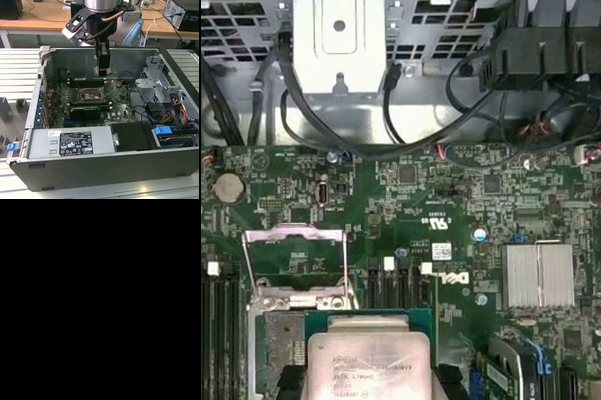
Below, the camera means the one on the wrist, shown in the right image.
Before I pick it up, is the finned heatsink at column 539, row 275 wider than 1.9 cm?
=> Yes.
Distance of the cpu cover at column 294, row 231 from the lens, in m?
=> The depth is 0.303 m.
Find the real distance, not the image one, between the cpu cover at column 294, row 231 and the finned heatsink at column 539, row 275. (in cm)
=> I'd say 16.5 cm.
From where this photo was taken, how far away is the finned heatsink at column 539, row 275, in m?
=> The depth is 0.294 m.
